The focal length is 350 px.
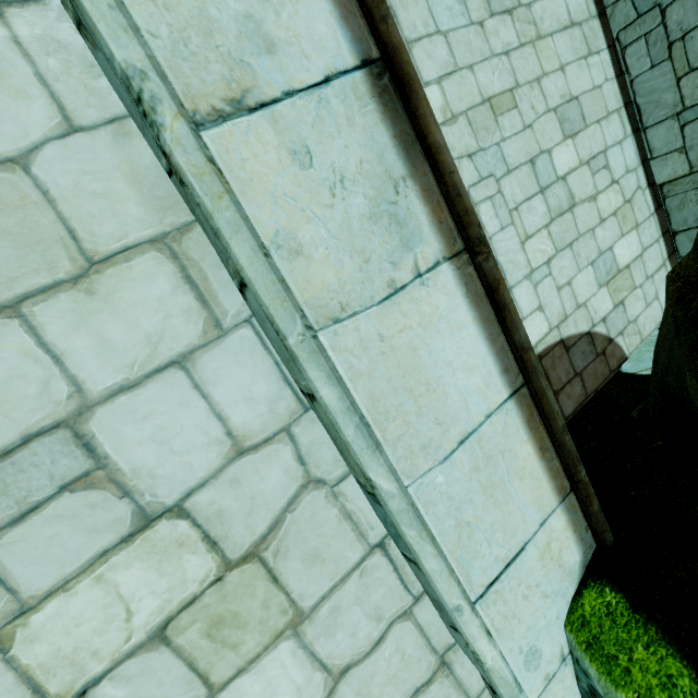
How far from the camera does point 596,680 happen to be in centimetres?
120

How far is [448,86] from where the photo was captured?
3.14 meters

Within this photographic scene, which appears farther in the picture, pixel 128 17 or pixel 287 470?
pixel 287 470

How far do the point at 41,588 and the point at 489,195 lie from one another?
12.8 ft

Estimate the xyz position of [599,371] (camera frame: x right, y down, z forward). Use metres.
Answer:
(2.92, 0.26, 4.07)

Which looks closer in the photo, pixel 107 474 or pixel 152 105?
pixel 152 105

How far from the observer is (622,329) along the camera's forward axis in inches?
167

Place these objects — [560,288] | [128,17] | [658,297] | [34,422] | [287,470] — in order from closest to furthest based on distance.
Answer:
[128,17]
[34,422]
[287,470]
[560,288]
[658,297]

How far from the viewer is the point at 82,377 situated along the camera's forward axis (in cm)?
98

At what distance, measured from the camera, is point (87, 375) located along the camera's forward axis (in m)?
0.98

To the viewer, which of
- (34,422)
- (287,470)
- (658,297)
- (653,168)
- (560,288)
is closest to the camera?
(34,422)

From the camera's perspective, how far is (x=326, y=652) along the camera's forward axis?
4.26 feet

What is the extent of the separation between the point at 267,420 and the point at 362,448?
41cm

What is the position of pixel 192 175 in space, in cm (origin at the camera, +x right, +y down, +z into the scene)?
(-34, -38, 76)

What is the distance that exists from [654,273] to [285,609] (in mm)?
5607

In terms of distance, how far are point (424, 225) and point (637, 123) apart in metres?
5.20

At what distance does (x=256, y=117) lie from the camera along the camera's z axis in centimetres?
84

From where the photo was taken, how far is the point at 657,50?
3672mm

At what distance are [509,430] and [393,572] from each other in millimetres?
751

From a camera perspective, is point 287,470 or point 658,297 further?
point 658,297

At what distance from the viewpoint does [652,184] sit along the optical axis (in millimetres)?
4422

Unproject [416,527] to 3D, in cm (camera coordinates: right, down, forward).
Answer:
(19, 51, 100)

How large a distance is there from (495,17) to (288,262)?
13.6 ft
